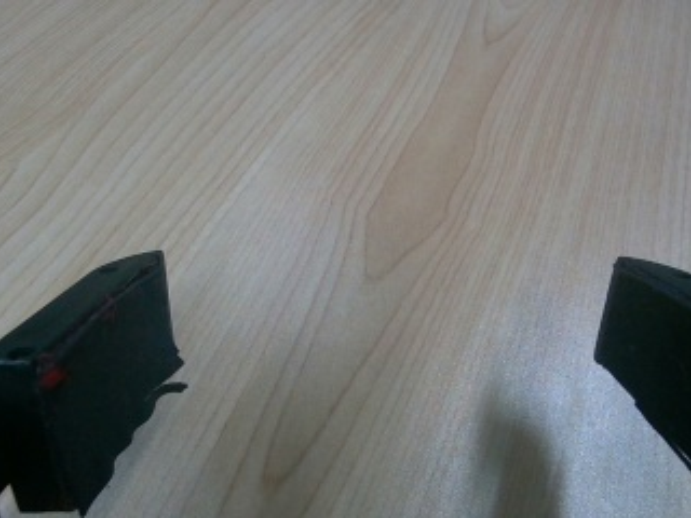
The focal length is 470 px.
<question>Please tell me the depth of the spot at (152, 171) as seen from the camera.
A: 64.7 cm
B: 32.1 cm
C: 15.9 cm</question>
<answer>C</answer>
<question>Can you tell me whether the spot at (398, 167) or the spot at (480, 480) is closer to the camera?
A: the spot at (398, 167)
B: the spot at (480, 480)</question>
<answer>B</answer>
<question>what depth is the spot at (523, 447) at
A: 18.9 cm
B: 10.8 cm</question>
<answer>B</answer>
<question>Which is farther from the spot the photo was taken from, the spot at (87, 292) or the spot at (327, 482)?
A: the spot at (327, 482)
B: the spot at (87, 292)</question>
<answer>A</answer>
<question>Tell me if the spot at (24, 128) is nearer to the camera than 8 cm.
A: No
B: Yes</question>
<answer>A</answer>
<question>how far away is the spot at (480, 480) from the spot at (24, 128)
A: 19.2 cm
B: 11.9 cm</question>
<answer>A</answer>
